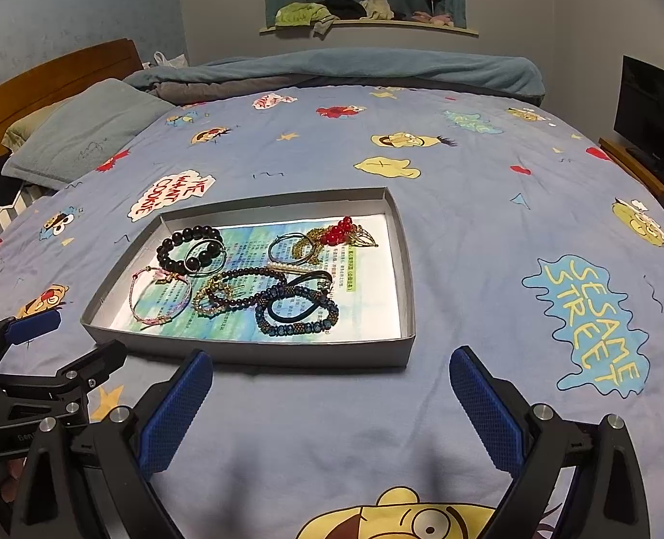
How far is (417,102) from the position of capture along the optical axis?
744 millimetres

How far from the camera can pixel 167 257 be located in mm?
302

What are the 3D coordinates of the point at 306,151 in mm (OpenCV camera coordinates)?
(-45, -213, 504)

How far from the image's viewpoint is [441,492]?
12.8 centimetres

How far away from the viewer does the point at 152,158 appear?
0.602 m

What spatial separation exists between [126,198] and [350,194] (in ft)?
1.442

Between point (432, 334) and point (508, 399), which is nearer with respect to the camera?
point (508, 399)

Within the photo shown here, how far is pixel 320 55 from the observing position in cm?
94.2

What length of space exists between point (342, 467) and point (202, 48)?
270.6 cm

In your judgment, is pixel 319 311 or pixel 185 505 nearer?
pixel 185 505

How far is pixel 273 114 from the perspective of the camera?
2.396 feet

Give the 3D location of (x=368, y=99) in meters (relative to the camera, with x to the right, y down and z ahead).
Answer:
(0.110, -0.510, 0.783)

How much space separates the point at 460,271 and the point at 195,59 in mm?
2645

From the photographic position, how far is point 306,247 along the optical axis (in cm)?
30.3

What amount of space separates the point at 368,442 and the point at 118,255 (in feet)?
1.263

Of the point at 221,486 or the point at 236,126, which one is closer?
the point at 221,486

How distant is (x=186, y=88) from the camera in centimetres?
99.5

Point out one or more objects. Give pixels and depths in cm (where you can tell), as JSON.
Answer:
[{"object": "shallow grey tray", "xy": [407, 268], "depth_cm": 21.7}, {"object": "pink cord bracelet", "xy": [139, 306]}, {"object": "red bead ornament", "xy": [342, 233], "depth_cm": 30.2}, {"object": "blue bead bracelet", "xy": [303, 323]}, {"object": "black bead bracelet", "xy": [178, 244]}, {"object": "blue cartoon-print cover", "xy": [501, 224], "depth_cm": 29.9}]
